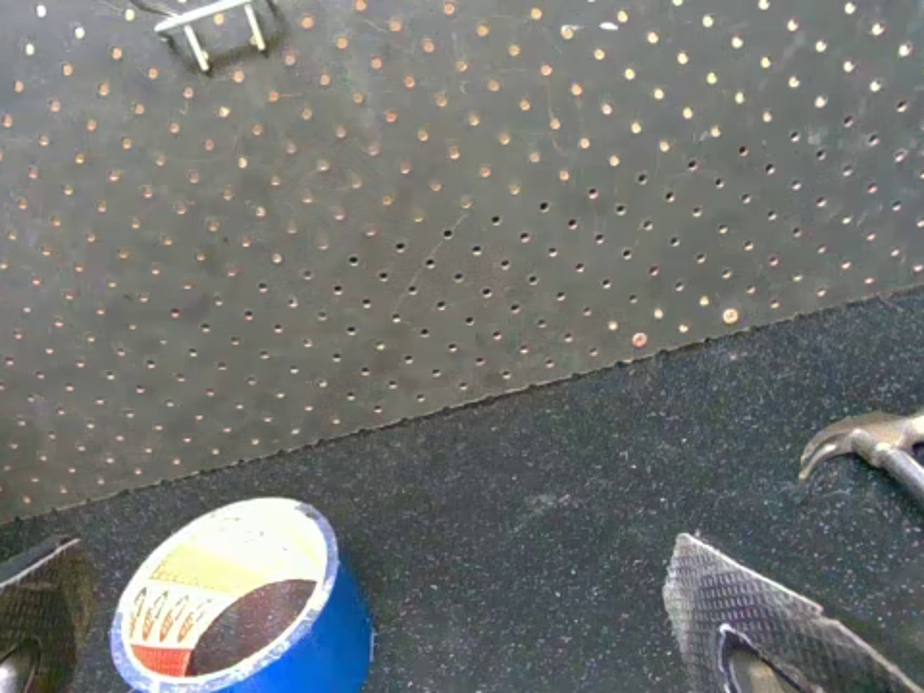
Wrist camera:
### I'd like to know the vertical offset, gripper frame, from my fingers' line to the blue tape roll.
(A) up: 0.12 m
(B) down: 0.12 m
(B) down: 0.12 m

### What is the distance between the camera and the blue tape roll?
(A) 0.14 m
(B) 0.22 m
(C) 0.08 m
(B) 0.22 m

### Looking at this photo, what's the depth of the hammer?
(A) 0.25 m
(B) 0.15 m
(A) 0.25 m

